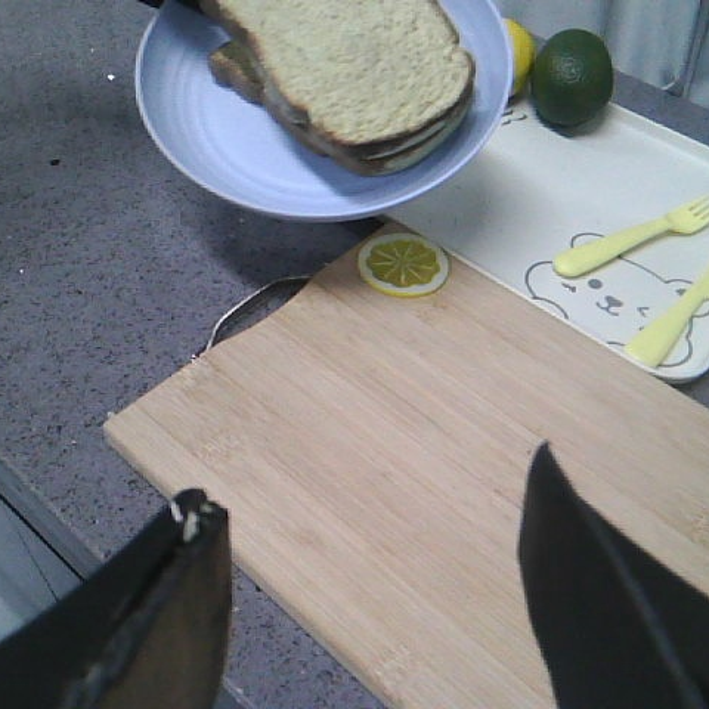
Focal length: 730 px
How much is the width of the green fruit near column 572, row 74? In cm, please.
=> 6.2 centimeters.
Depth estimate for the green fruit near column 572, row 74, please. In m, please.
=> 0.582 meters.
